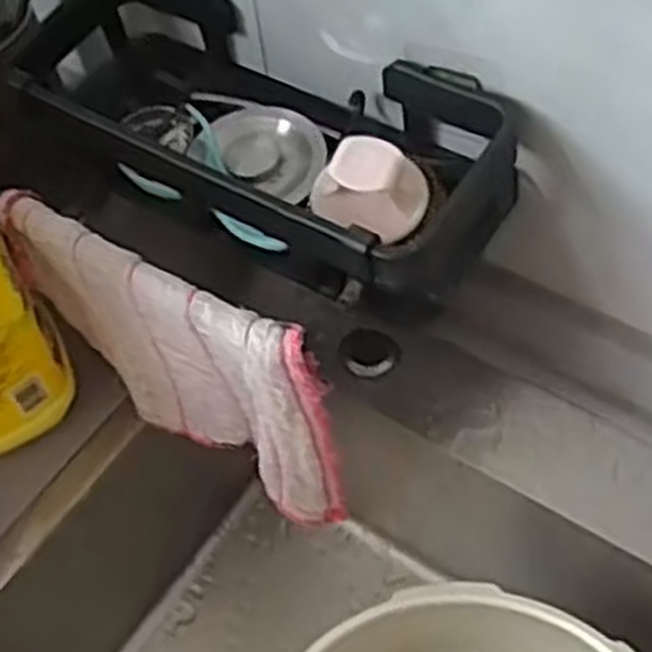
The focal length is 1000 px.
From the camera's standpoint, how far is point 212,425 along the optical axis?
23.61 inches

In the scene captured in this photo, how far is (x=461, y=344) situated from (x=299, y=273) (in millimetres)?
180

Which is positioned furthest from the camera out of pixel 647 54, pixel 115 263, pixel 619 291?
pixel 619 291

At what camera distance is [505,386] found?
66.0 cm

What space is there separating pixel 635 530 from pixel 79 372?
36.6 cm

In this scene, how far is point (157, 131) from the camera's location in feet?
1.979

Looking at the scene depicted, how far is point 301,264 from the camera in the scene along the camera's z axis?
0.536m

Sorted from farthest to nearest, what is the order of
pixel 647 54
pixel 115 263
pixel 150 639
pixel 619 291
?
pixel 150 639, pixel 619 291, pixel 115 263, pixel 647 54

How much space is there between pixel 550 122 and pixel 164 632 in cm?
47.6

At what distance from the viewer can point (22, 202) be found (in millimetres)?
551

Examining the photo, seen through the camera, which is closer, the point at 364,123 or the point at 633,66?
the point at 633,66

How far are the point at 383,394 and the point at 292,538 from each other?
0.162 meters

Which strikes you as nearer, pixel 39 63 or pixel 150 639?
pixel 39 63

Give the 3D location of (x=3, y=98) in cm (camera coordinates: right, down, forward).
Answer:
(-21.8, -15.4, 67.4)

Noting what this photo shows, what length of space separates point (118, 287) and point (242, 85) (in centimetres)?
19.9

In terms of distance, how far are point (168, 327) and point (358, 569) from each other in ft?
1.119

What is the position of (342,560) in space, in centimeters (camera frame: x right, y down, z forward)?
(1.3, 18.5, 78.9)

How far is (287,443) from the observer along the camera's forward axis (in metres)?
0.543

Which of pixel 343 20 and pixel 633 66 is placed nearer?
pixel 633 66

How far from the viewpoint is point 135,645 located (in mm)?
753

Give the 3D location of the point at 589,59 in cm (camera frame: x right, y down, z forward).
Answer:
(13.0, -13.2, 49.0)

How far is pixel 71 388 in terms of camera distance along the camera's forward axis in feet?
2.092

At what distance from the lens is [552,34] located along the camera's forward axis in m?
0.492
